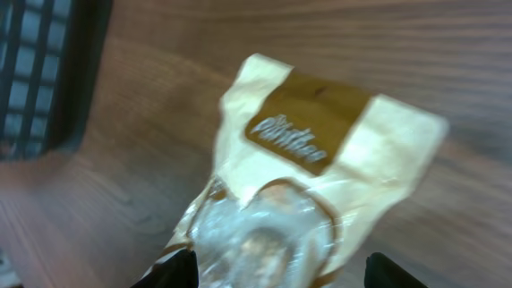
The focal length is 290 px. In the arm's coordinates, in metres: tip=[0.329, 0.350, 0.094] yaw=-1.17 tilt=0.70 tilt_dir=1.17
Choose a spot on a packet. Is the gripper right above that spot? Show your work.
Packet: pixel (325, 147)
Where the gripper would land: (361, 224)
Gap right in the image ≈ -0.019 m
Gap up in the image ≈ 0.046 m
Image right, in the arm's axes = (cos(yaw), sin(yaw)) = (cos(-1.17), sin(-1.17)) = (0.390, -0.921)
Image up, in the arm's axes = (-sin(yaw), cos(yaw)) = (0.921, 0.390)
Move = gap right · image right + gap up · image up = -0.019 · (0.390, -0.921) + 0.046 · (0.921, 0.390) = (0.035, 0.035) m
Goal = tip + move = (0.329, 0.350) + (0.035, 0.035) = (0.364, 0.385) m
Length of the move = √(0.035² + 0.035²) = 0.049 m
Lined up (within 0.02 m)? 0.049 ≥ 0.02, so no
